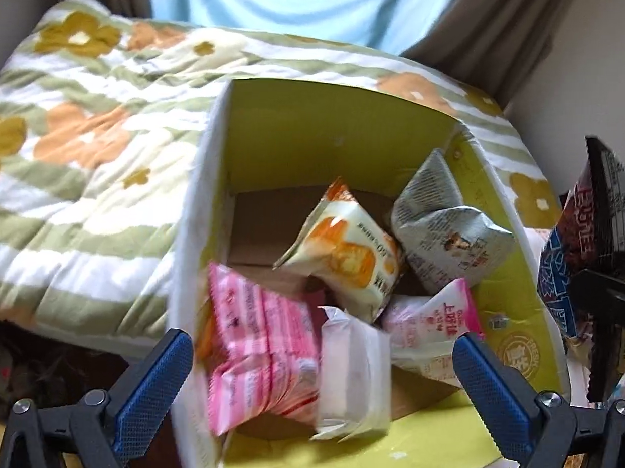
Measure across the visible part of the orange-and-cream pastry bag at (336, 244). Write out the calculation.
Physical span ~ 9.3 cm
Opposite edges: (305, 222), (394, 286)
Span in the image = sqrt((394 - 305)**2 + (286 - 222)**2) = 110 px
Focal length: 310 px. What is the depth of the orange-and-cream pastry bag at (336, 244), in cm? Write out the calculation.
Depth = focal length * physical span / span in the image = 310 * 9.3 / 110 = 26.2 cm
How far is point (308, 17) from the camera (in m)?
1.073
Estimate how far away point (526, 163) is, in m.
0.874
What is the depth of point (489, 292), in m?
0.245
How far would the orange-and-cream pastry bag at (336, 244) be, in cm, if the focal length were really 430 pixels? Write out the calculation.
Depth = focal length * physical span / span in the image = 430 * 9.3 / 110 = 36.4 cm
